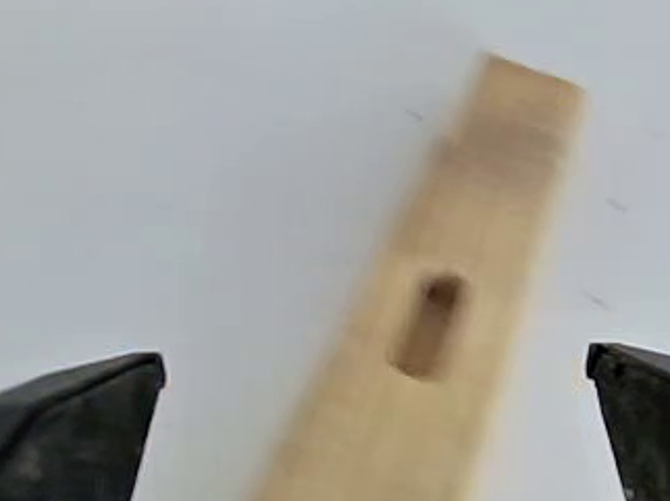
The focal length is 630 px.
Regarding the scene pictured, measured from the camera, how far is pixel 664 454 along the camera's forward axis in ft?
0.24

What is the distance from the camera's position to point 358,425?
113 mm

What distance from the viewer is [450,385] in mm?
120

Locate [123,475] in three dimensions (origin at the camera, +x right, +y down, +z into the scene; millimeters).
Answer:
(-29, 31, 88)

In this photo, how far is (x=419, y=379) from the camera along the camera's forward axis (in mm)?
121

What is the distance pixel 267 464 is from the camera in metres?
0.12

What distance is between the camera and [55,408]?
74mm

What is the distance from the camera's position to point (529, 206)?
6.41 inches

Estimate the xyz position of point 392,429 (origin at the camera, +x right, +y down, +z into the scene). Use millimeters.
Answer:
(10, 33, 113)

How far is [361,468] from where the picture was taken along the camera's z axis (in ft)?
0.35

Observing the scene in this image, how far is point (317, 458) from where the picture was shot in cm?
10.9

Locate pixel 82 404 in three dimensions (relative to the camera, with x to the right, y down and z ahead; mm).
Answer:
(-30, 19, 79)

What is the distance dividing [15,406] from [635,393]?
7.6cm
